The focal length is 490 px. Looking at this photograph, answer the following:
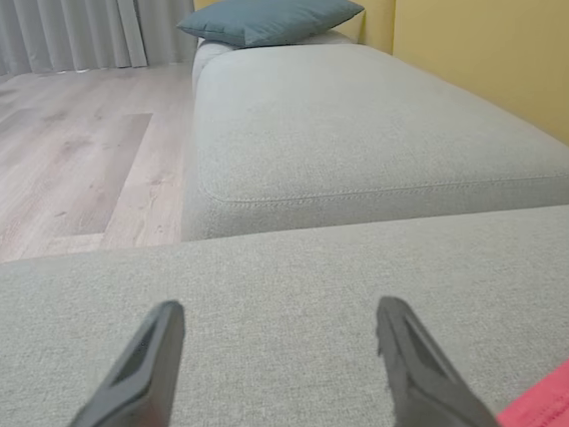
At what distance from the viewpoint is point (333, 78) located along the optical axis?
106.9 cm

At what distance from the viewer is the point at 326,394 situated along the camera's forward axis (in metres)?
0.252

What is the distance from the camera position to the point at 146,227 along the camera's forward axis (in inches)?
51.08

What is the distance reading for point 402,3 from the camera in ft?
4.966

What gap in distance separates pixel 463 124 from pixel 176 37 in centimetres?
324.0

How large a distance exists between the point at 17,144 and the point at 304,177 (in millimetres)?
1786

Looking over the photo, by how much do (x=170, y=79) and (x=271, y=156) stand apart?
8.673ft

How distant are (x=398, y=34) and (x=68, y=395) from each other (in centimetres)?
151.3

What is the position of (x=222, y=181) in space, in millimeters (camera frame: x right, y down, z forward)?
(-80, -40, 647)

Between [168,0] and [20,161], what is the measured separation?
84.10 inches

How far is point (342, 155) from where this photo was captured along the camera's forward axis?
0.664m

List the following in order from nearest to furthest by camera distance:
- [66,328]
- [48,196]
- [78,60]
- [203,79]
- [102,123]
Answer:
[66,328] → [203,79] → [48,196] → [102,123] → [78,60]

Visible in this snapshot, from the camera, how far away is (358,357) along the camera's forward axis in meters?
0.276

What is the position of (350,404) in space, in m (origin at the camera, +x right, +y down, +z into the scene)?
(0.034, 0.099, 0.245)

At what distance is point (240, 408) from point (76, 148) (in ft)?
6.220

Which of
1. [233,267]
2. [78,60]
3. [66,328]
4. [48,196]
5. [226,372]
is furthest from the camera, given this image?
[78,60]

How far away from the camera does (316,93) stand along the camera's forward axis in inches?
36.57

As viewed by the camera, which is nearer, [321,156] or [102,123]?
[321,156]

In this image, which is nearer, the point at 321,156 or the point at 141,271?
the point at 141,271

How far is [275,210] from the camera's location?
605 mm

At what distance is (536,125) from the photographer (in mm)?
861

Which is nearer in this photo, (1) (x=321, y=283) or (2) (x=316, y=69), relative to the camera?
(1) (x=321, y=283)

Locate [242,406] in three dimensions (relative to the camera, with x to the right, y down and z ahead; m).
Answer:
(-0.022, 0.101, 0.247)
